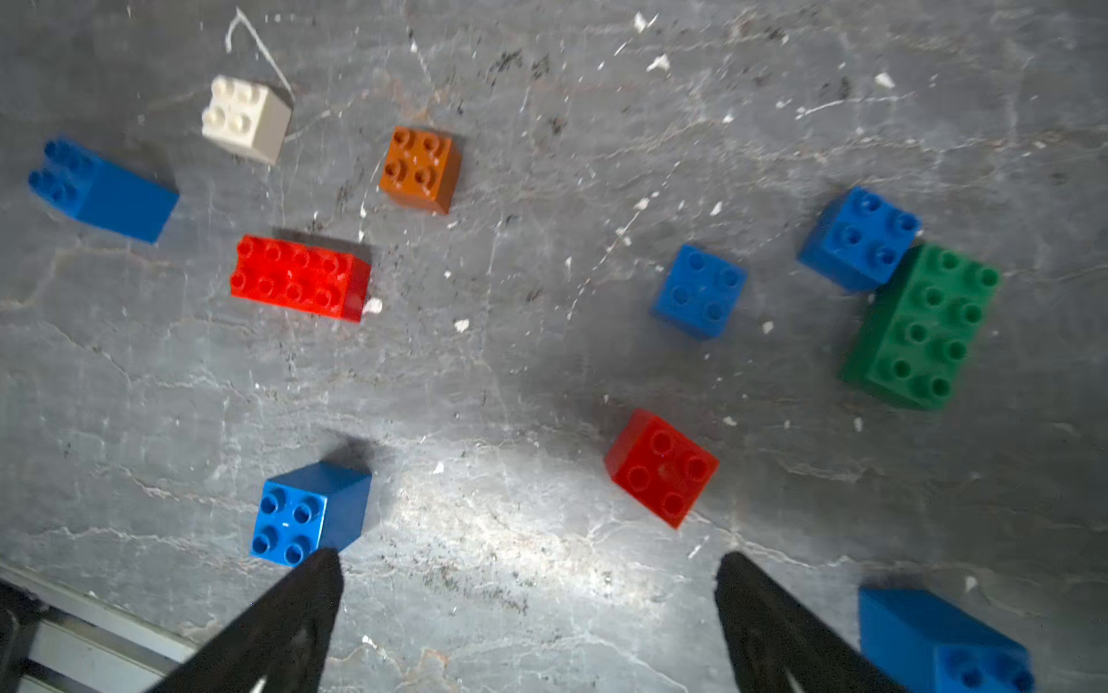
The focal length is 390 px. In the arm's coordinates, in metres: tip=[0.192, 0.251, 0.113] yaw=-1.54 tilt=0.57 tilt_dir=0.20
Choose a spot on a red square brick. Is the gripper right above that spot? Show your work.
Red square brick: pixel (661, 468)
Where the gripper would land: (557, 475)
Offset right in the picture ≈ 0.044 m
Offset up in the picture ≈ 0.013 m
Picture right, in the arm's axes = (cos(yaw), sin(yaw)) = (cos(-1.54), sin(-1.54)) = (0.031, -1.000)
Picture up, in the arm's axes = (-sin(yaw), cos(yaw)) = (1.000, 0.031)
Move = offset right × picture right + offset up × picture up = 0.044 × (0.031, -1.000) + 0.013 × (1.000, 0.031) = (0.014, -0.044) m
New position = tip + move = (0.192, 0.251) + (0.014, -0.044) = (0.206, 0.207) m
Distance to move = √(0.014² + (-0.044)²) = 0.046 m
Lined up (within 0.02 m)? 0.046 ≥ 0.02, so no
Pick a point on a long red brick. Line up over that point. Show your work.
Long red brick: pixel (299, 277)
Where the gripper would land: (557, 475)
Offset right in the picture ≈ -0.132 m
Offset up in the picture ≈ 0.093 m
Picture right, in the arm's axes = (cos(yaw), sin(yaw)) = (cos(-1.54), sin(-1.54)) = (0.031, -1.000)
Picture up, in the arm's axes = (-sin(yaw), cos(yaw)) = (1.000, 0.031)
Move = offset right × picture right + offset up × picture up = -0.132 × (0.031, -1.000) + 0.093 × (1.000, 0.031) = (0.089, 0.135) m
New position = tip + move = (0.192, 0.251) + (0.089, 0.135) = (0.281, 0.386) m
Distance to move = √(0.089² + 0.135²) = 0.162 m
Already lined up (within 0.02 m)? 0.162 ≥ 0.02, so no
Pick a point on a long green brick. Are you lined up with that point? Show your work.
Long green brick: pixel (923, 328)
Where the gripper would land: (557, 475)
Offset right in the picture ≈ 0.157 m
Offset up in the picture ≈ 0.067 m
Picture right, in the arm's axes = (cos(yaw), sin(yaw)) = (cos(-1.54), sin(-1.54)) = (0.031, -1.000)
Picture up, in the arm's axes = (-sin(yaw), cos(yaw)) = (1.000, 0.031)
Move = offset right × picture right + offset up × picture up = 0.157 × (0.031, -1.000) + 0.067 × (1.000, 0.031) = (0.072, -0.155) m
New position = tip + move = (0.192, 0.251) + (0.072, -0.155) = (0.264, 0.096) m
Distance to move = √(0.072² + (-0.155)²) = 0.171 m
Lined up (within 0.02 m)? 0.171 ≥ 0.02, so no
